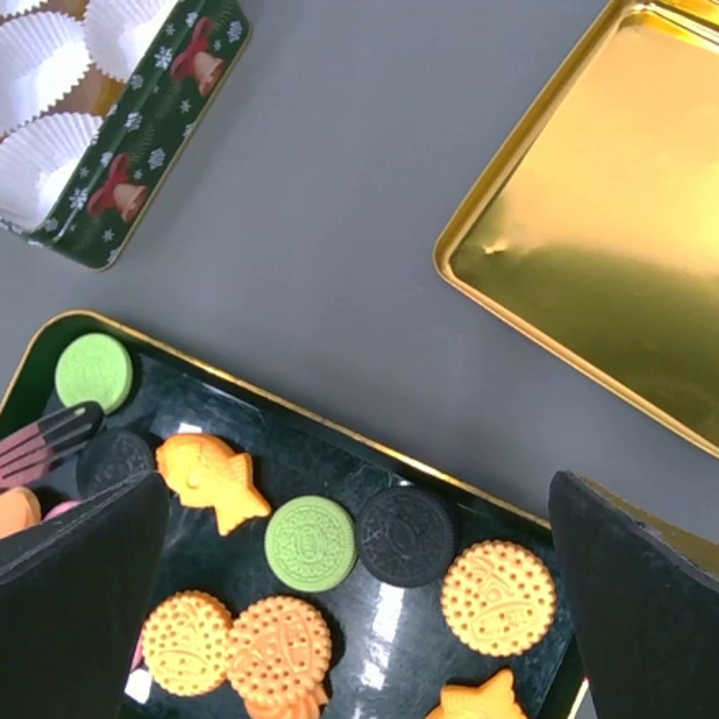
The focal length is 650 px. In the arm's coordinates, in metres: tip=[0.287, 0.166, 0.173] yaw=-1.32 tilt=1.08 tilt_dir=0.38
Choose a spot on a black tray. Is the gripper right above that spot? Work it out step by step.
Black tray: pixel (396, 652)
Spot straight below the gripper: (434, 506)
Error right in the picture: about -0.020 m
Error up in the picture: about -0.066 m
Picture right, in the arm's axes = (cos(yaw), sin(yaw)) = (cos(-1.32), sin(-1.32)) = (0.248, -0.969)
Picture up, in the arm's axes = (-sin(yaw), cos(yaw)) = (0.969, 0.248)
Move = error right * picture right + error up * picture up = -0.020 * (0.248, -0.969) + (-0.066) * (0.969, 0.248) = (-0.069, 0.003) m
New position = tip + move = (0.287, 0.166) + (-0.069, 0.003) = (0.218, 0.169) m
Length of the move = sqrt((-0.069)^2 + 0.003^2) = 0.069 m
Lined up (within 0.02 m)? 0.069 >= 0.02, so no
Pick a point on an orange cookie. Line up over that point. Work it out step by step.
Orange cookie: pixel (498, 591)
Spot straight below the gripper: (434, 506)
Error right in the picture: about 0.027 m
Error up in the picture: about -0.037 m
Picture right, in the arm's axes = (cos(yaw), sin(yaw)) = (cos(-1.32), sin(-1.32)) = (0.248, -0.969)
Picture up, in the arm's axes = (-sin(yaw), cos(yaw)) = (0.969, 0.248)
Move = error right * picture right + error up * picture up = 0.027 * (0.248, -0.969) + (-0.037) * (0.969, 0.248) = (-0.029, -0.035) m
New position = tip + move = (0.287, 0.166) + (-0.029, -0.035) = (0.258, 0.131) m
Length of the move = sqrt((-0.029)^2 + (-0.035)^2) = 0.045 m
Lined up already (within 0.02 m)? 0.045 >= 0.02, so no
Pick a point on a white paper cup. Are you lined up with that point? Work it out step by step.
White paper cup: pixel (32, 164)
Spot straight below the gripper: (434, 506)
Error right in the picture: about -0.211 m
Error up in the picture: about 0.179 m
Picture right, in the arm's axes = (cos(yaw), sin(yaw)) = (cos(-1.32), sin(-1.32)) = (0.248, -0.969)
Picture up, in the arm's axes = (-sin(yaw), cos(yaw)) = (0.969, 0.248)
Move = error right * picture right + error up * picture up = -0.211 * (0.248, -0.969) + 0.179 * (0.969, 0.248) = (0.121, 0.249) m
New position = tip + move = (0.287, 0.166) + (0.121, 0.249) = (0.408, 0.415) m
Length of the move = sqrt(0.121^2 + 0.249^2) = 0.277 m
Lined up (within 0.02 m)? 0.277 >= 0.02, so no
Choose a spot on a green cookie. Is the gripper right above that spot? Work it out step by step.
Green cookie: pixel (309, 542)
Spot straight below the gripper: (434, 506)
Error right in the picture: about -0.059 m
Error up in the picture: about -0.017 m
Picture right, in the arm's axes = (cos(yaw), sin(yaw)) = (cos(-1.32), sin(-1.32)) = (0.248, -0.969)
Picture up, in the arm's axes = (-sin(yaw), cos(yaw)) = (0.969, 0.248)
Move = error right * picture right + error up * picture up = -0.059 * (0.248, -0.969) + (-0.017) * (0.969, 0.248) = (-0.031, 0.053) m
New position = tip + move = (0.287, 0.166) + (-0.031, 0.053) = (0.256, 0.219) m
Length of the move = sqrt((-0.031)^2 + 0.053^2) = 0.061 m
Lined up (within 0.02 m)? 0.061 >= 0.02, so no
